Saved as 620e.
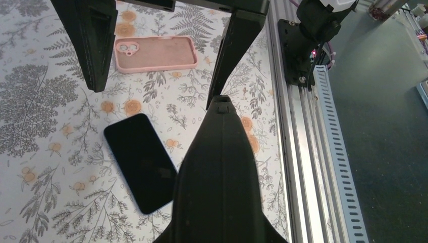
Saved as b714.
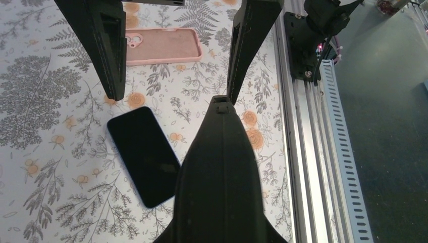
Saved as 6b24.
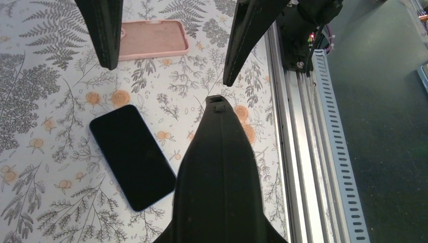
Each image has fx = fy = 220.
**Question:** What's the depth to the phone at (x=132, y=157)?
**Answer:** 0.309 m.

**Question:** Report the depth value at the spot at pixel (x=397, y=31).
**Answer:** 0.631 m.

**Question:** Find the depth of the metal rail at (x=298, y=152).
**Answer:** 0.393 m.

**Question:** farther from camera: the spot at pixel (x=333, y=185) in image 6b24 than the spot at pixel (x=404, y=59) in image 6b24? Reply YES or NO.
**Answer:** NO.

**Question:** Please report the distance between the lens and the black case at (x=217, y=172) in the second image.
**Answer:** 0.054 m.

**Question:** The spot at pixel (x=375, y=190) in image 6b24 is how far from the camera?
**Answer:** 0.403 m.

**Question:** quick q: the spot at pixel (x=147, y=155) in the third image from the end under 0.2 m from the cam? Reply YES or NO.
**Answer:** NO.

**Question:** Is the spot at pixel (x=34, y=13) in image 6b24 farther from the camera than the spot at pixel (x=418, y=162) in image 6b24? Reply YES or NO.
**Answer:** NO.

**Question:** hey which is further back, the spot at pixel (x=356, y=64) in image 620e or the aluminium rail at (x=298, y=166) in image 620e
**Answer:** The spot at pixel (x=356, y=64) in image 620e.

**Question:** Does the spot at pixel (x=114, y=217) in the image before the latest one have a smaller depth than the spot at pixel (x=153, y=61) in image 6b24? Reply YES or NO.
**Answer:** YES.

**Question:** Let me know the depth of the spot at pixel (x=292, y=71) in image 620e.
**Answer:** 0.489 m.

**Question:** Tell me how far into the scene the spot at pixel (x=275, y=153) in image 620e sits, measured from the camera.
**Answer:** 0.403 m.

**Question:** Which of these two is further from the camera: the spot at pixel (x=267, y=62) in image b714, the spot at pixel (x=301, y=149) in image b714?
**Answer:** The spot at pixel (x=267, y=62) in image b714.

